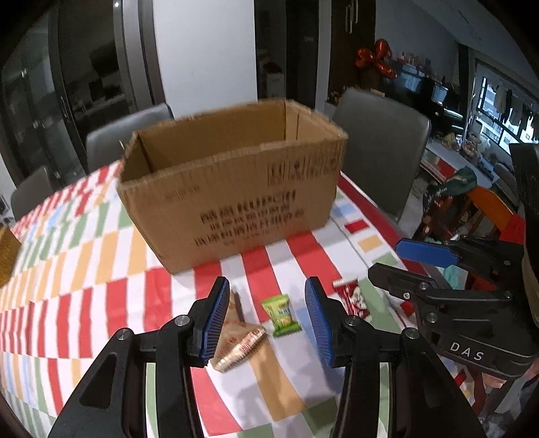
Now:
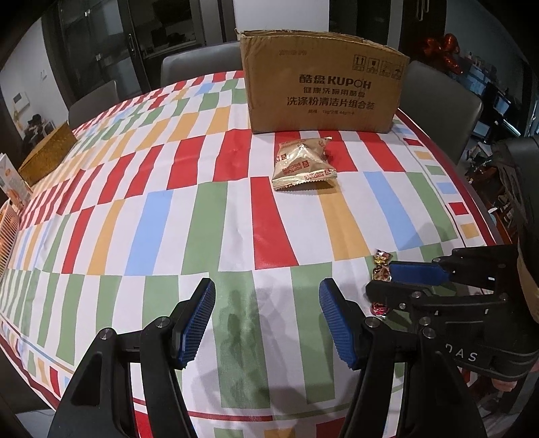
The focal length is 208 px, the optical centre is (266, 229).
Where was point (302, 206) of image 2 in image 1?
[234, 376]
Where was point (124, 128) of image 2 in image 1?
[56, 246]
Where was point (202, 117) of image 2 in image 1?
[122, 241]
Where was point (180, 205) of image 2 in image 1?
hidden
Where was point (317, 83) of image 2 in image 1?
[224, 216]
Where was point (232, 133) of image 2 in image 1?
[152, 275]
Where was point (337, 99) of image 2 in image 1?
[254, 223]
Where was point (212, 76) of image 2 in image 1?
hidden
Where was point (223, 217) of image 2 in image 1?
hidden
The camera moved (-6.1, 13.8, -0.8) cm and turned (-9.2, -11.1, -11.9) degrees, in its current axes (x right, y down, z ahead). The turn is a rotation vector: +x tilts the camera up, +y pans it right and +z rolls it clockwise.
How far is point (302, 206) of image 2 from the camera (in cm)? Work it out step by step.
Same point in image 1: (234, 376)
Lens distortion: too large to triangulate
Depth by eye ≈ 20.6 cm
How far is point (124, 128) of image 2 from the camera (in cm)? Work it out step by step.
Same point in image 1: (56, 246)
Lens distortion: too large to triangulate
Depth by eye ≈ 37.2 cm
